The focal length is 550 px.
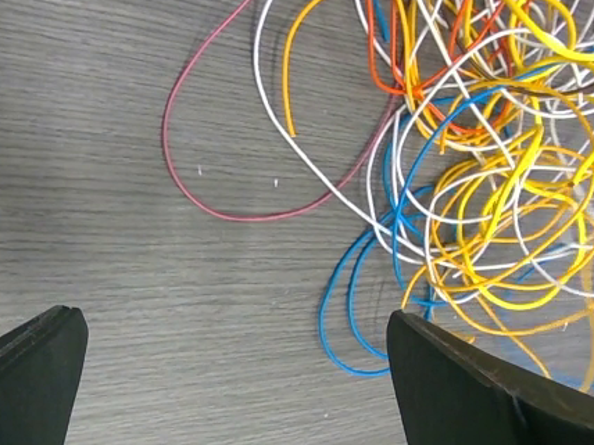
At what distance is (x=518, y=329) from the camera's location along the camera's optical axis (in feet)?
1.131

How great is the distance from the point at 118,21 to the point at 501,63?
168 mm

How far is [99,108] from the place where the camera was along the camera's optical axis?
18.3 centimetres

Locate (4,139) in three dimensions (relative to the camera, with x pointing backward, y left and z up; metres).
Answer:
(-0.168, 0.094, 0.027)

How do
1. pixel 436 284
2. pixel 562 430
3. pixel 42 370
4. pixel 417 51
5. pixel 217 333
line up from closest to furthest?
pixel 562 430 → pixel 42 370 → pixel 217 333 → pixel 417 51 → pixel 436 284

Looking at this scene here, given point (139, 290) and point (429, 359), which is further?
point (139, 290)

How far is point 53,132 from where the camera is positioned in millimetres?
176

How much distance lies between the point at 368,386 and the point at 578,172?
14.8cm

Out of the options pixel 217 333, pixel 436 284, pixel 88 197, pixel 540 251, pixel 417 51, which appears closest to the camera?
pixel 88 197

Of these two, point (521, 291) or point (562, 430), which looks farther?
point (521, 291)

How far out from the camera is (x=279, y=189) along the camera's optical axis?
229mm

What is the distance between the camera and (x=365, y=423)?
0.289 meters

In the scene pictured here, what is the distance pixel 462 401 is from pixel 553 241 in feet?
0.869

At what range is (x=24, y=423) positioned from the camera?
0.101m

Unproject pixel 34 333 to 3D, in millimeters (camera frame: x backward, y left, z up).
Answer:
(-113, 58, -24)

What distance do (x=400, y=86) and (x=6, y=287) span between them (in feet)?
0.594

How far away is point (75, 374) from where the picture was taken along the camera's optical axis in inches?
5.31

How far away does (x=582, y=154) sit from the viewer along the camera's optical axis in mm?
334

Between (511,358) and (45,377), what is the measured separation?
12.08 inches

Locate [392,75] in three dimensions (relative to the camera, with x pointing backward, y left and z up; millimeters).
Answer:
(-247, -41, 64)

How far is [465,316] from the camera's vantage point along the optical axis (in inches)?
12.27

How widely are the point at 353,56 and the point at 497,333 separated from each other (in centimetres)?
19.4
